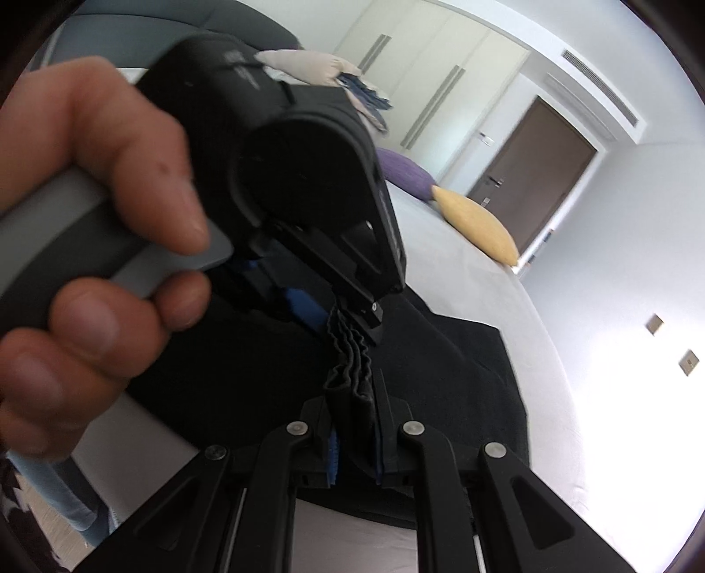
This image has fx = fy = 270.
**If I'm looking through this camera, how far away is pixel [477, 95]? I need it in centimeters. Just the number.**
189.7

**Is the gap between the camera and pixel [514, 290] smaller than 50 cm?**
no

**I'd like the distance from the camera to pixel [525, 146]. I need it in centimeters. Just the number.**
232.6

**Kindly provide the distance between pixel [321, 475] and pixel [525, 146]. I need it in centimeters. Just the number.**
361.5

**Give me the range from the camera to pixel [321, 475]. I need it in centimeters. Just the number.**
6.8

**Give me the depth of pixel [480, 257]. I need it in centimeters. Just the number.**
86.5

